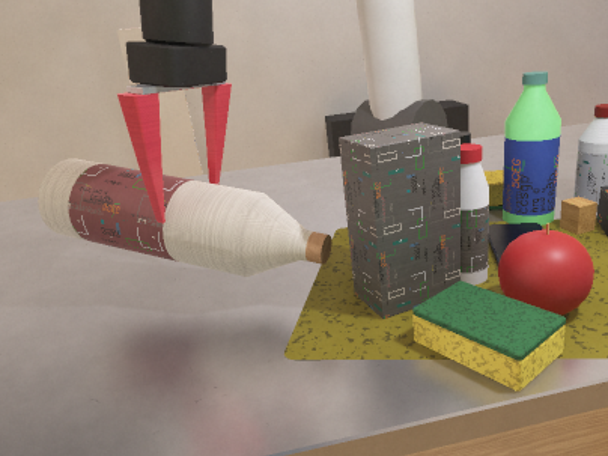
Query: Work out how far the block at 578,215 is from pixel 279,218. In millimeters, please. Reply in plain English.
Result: Close to 375 mm.
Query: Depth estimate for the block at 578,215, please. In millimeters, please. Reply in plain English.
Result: Approximately 595 mm.
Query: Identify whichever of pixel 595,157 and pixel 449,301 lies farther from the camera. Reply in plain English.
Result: Probably pixel 595,157.
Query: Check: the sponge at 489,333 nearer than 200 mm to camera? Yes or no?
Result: No
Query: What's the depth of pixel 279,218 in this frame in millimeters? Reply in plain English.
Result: I'd estimate 502 mm.
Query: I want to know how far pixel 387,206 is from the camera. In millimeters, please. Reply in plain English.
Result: It's roughly 448 mm from the lens.
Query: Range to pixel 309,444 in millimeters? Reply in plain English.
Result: Approximately 347 mm.
